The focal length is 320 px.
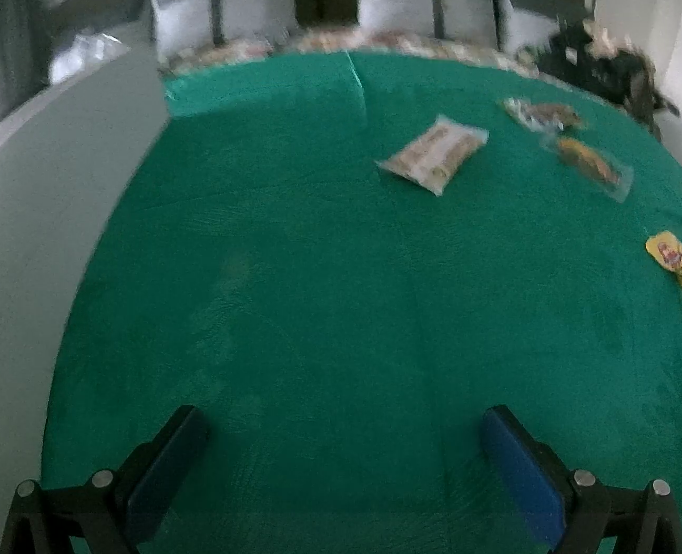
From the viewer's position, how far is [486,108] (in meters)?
0.29

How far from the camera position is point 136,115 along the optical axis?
21.2cm

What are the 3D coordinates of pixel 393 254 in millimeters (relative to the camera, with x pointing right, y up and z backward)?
(25, 11, -154)

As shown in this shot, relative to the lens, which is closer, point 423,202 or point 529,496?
point 529,496

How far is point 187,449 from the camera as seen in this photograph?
87mm

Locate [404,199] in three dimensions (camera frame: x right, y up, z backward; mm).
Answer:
(36, 45, -181)

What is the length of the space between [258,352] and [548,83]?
667 millimetres

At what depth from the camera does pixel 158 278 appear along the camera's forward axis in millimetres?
148

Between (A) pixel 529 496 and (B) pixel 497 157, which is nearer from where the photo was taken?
(A) pixel 529 496

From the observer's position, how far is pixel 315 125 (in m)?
0.24

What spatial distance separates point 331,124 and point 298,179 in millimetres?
82

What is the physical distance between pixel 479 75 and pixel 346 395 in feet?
1.60

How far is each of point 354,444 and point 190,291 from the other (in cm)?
10.1

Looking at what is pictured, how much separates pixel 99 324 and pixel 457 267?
0.600 feet

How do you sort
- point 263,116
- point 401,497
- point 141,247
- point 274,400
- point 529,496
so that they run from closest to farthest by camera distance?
point 529,496
point 401,497
point 274,400
point 141,247
point 263,116

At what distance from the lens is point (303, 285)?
0.14 meters

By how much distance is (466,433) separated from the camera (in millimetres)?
102

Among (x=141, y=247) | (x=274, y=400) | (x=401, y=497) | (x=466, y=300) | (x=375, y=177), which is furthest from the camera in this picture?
(x=375, y=177)

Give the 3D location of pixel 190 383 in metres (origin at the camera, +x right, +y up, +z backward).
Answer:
(-0.060, -0.041, -0.114)

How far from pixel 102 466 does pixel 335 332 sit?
0.12 metres

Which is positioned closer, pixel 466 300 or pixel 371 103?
pixel 466 300

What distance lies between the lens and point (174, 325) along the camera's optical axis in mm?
131

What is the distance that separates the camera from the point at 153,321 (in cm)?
13.2
